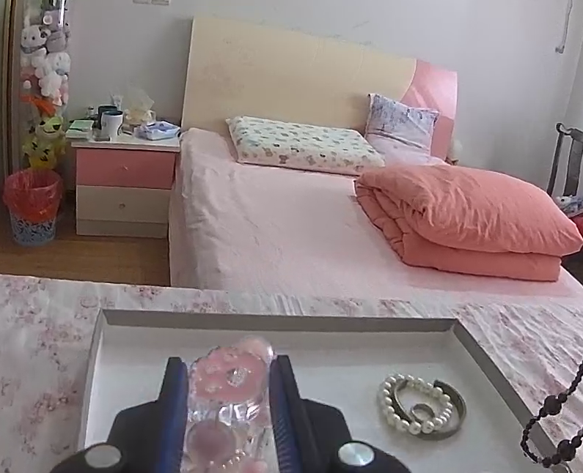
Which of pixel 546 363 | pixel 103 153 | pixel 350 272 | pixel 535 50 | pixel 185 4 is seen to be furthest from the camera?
pixel 535 50

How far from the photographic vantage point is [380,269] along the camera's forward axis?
49.11 inches

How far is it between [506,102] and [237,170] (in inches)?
76.02

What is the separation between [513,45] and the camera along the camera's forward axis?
2.437m

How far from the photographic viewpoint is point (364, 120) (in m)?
2.306

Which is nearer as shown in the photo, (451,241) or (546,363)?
(546,363)

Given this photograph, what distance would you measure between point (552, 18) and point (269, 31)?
6.555 ft

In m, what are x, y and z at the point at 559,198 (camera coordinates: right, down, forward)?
(1.576, -0.236, 2.292)

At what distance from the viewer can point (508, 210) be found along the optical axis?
1.300 m

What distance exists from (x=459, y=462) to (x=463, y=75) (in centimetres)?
258.6

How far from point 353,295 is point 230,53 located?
142.3 centimetres

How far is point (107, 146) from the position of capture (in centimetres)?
176.0

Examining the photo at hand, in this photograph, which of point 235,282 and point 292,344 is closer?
point 292,344

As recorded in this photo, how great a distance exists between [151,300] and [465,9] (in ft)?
8.517

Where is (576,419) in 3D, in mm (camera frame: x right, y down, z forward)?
(289, 172, 354)

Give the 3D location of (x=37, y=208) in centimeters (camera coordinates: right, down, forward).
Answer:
(-105.5, -13.1, 167.0)

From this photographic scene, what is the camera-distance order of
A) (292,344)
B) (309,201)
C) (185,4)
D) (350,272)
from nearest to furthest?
(292,344), (350,272), (309,201), (185,4)

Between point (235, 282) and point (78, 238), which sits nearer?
point (235, 282)

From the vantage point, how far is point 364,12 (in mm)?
2139

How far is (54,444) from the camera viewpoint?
232 mm

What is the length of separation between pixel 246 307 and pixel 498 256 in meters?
1.120

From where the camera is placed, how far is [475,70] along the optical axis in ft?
8.017

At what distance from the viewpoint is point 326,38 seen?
2.103m
